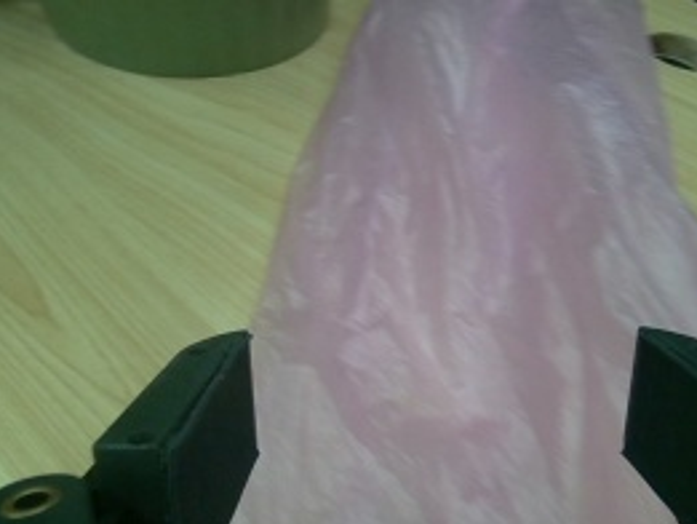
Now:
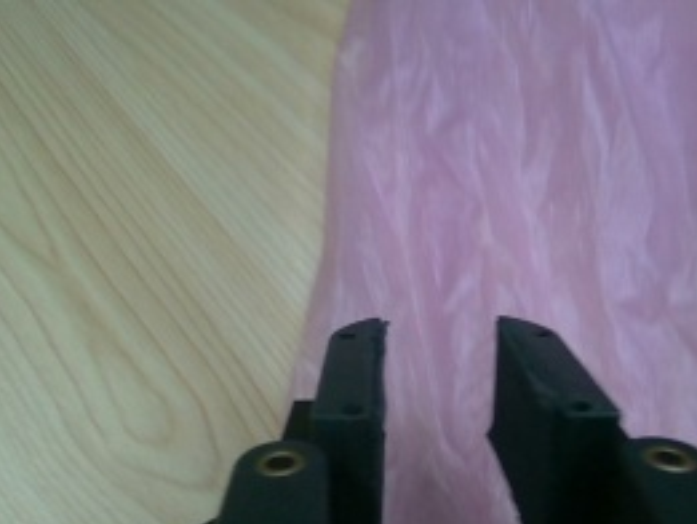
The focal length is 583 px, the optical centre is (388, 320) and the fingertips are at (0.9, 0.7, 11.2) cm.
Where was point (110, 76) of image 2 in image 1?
[152, 260]
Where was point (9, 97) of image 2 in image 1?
[80, 284]
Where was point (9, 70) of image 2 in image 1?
[77, 264]
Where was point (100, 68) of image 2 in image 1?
[143, 254]
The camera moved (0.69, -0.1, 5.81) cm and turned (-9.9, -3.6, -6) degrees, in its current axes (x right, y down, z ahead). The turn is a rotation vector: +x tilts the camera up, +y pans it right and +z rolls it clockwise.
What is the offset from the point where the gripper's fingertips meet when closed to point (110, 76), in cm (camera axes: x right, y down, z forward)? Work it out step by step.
Same point in image 1: (152, 260)
Lens distortion: small
Without the rotation = (152, 260) rotated by (9.9, 3.6, 6) degrees = (199, 135)
Parallax in x = 199 - 110 = 89 px
Pixels from centre = 199 - 388 = -189 px
Depth = (focal length × move right - pixels from centre × move ahead) / parallax = (583 × 0.69 - (-189) × 5.81) / 89 = (402.27 - (-1098.09)) / 89 = 1500.36 / 89 = 16.9 cm
Right of the camera = (x - centre x) × depth / focal length = (110 - 388) × 16.9 / 583 = -8.1 cm
Down from the camera = (y - centre y) × depth / focal length = (76 - 320) × 16.9 / 583 = -7.1 cm
From the fingertips = (right, down, depth) - fingertips = (-8.1, -7.1, 16.9) - (0.9, 0.7, 11.2) = (-9.0, -7.8, 5.7) cm
Is that point where the fingertips would close? no
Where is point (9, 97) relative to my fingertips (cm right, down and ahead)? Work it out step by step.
Same point in image 1: (80, 284)
Lens distortion: small
Without the rotation = (80, 284) rotated by (9.9, 3.6, 6) degrees = (128, 153)
Parallax in x = 128 - 9 = 119 px
Pixels from centre = 128 - 388 = -260 px
Depth = (focal length × move right - pixels from centre × move ahead) / parallax = (583 × 0.69 - (-260) × 5.81) / 119 = (402.27 - (-1510.6)) / 119 = 1912.87 / 119 = 16.1 cm
Right of the camera = (x - centre x) × depth / focal length = (9 - 388) × 16.1 / 583 = -10.5 cm
Down from the camera = (y - centre y) × depth / focal length = (97 - 320) × 16.1 / 583 = -6.2 cm
From the fingertips = (right, down, depth) - fingertips = (-10.5, -6.2, 16.1) - (0.9, 0.7, 11.2) = (-11.4, -6.9, 4.9) cm
Is that point where the fingertips would close? no
